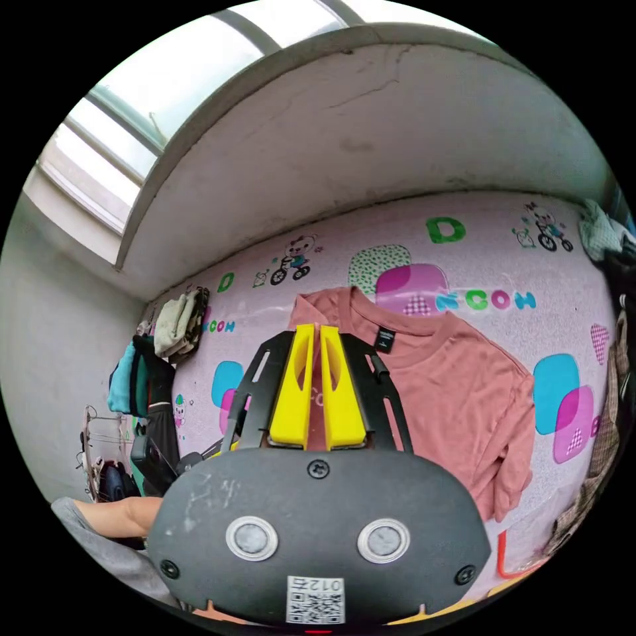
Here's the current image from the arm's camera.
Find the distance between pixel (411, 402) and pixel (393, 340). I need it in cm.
roughly 11 cm
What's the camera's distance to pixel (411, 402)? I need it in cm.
roughly 26 cm
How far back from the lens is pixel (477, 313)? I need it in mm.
roughly 256 mm
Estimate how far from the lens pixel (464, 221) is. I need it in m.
roughly 0.32 m
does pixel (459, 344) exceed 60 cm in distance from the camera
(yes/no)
no
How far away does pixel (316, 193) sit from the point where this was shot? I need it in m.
roughly 0.47 m
